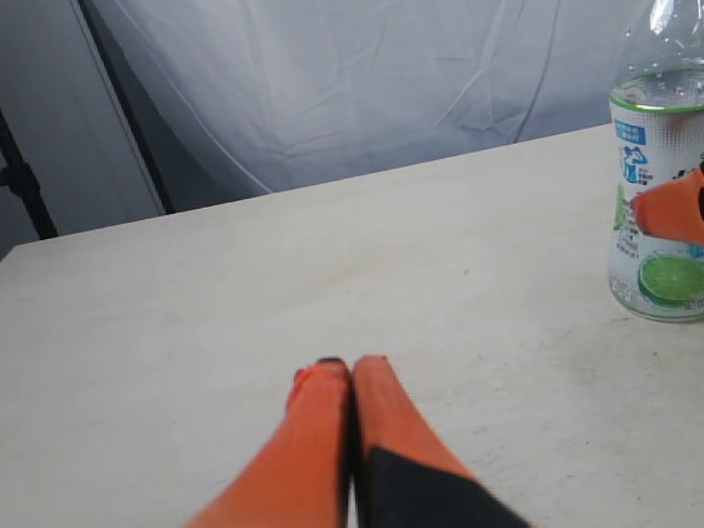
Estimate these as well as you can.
Q: Does the camera see the dark stand at pixel x=6, y=170 at a greater distance than the bottle at pixel x=663, y=119?
A: yes
Q: Does the camera see the point at x=140, y=130 at a greater distance than the point at x=554, y=467?
A: yes
Q: Does the camera see the point at x=439, y=317 at a greater distance than the point at x=503, y=183?
A: no
Q: Does the camera see the point at x=542, y=424 at a greater distance than the point at x=100, y=119?
A: no
Q: Depth to the point at x=213, y=438, please. Round it.
A: 16 inches
Q: distance the point at x=213, y=438 and the bottle at pixel x=663, y=119
Round it.
A: 13 inches
Q: How far is the dark stand at pixel x=6, y=170 to the point at x=503, y=183? Round it.
A: 24 inches
